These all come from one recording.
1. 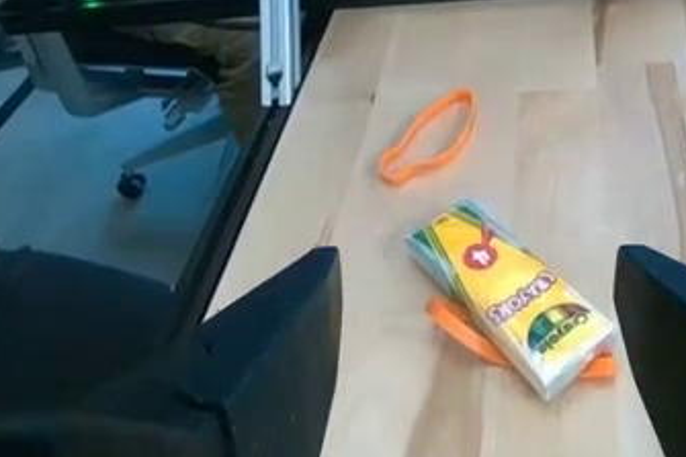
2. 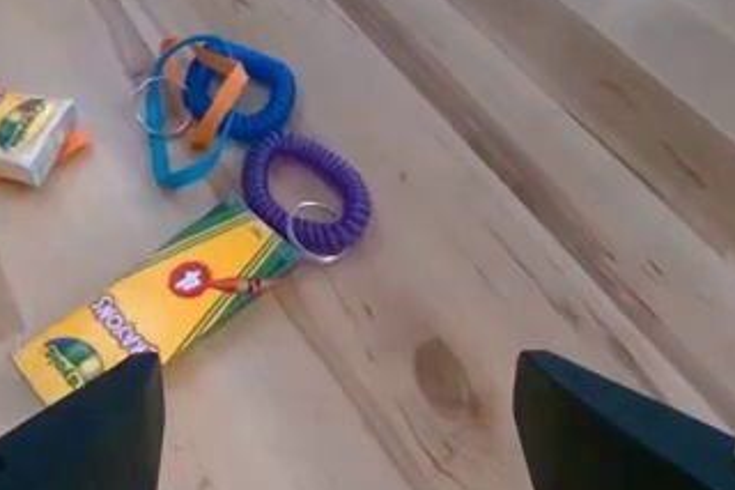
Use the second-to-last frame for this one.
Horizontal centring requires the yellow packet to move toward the left.
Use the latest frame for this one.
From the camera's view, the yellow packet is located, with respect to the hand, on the left.
